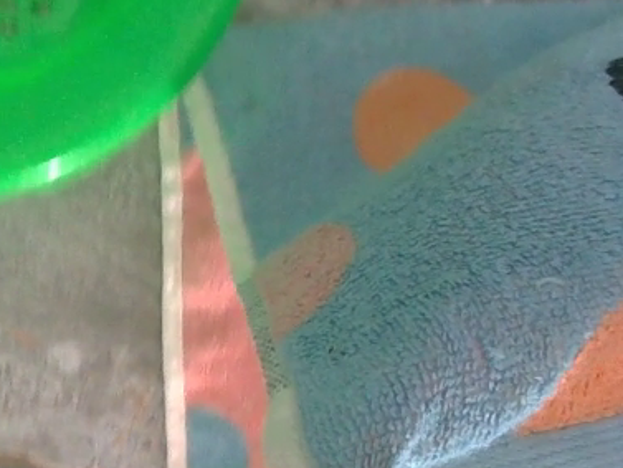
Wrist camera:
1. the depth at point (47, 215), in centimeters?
About 20.5 cm.
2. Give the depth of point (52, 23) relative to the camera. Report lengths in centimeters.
Estimated at 19.8 cm.
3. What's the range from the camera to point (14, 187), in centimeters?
Its depth is about 11.2 cm.
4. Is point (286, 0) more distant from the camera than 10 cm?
Yep
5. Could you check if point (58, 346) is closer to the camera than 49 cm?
Yep
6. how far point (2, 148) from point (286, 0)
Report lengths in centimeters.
Around 12.8 cm, point to point.
